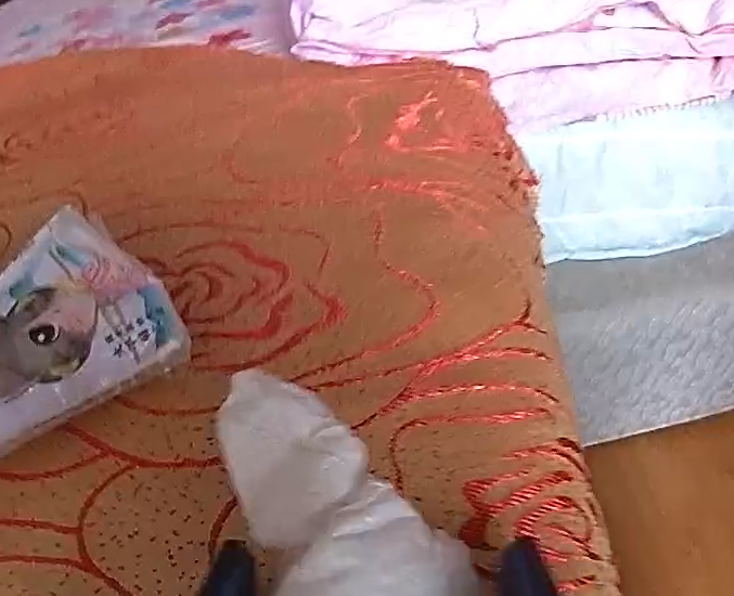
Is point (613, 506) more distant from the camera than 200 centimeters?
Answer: No.
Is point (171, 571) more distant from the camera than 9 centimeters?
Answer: Yes.
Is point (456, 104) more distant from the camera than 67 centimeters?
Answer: No.
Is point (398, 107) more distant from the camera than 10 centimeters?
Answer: Yes.
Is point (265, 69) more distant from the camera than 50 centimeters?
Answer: No.
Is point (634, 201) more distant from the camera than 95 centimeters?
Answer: No.
